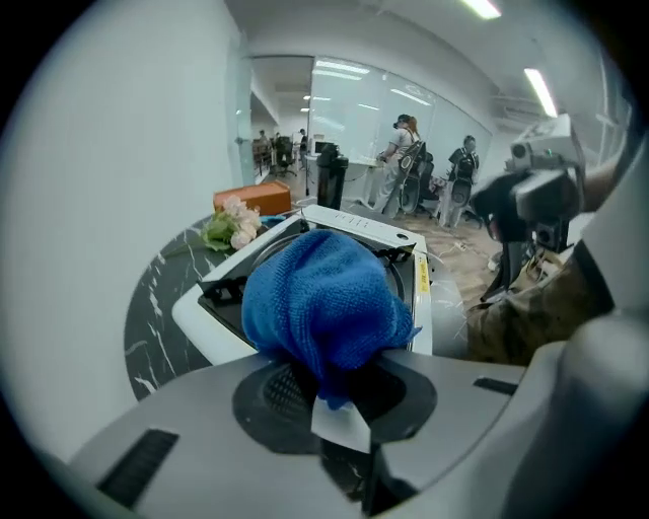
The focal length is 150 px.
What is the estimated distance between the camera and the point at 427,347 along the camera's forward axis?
0.406 ft

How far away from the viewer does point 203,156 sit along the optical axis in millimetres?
915

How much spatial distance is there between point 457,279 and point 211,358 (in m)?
2.182

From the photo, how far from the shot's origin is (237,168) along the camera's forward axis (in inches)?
62.52

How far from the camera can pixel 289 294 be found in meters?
0.077

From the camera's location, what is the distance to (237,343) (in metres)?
0.111

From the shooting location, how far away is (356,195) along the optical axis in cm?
274.8

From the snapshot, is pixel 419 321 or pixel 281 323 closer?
pixel 281 323

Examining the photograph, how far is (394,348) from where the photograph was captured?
78 millimetres

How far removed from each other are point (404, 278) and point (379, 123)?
3.123 meters

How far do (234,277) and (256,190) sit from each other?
1.428 ft

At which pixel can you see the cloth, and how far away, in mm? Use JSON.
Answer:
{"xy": [325, 300], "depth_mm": 72}

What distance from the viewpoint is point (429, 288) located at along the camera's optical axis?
0.586ft

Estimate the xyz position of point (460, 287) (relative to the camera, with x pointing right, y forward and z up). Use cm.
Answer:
(151.5, 141.0, -29.9)

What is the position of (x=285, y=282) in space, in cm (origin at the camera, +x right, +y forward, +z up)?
(-2.3, 7.9, -1.1)

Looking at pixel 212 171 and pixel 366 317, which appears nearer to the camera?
pixel 366 317

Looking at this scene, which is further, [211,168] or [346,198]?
[346,198]

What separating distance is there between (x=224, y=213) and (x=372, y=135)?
296.8cm
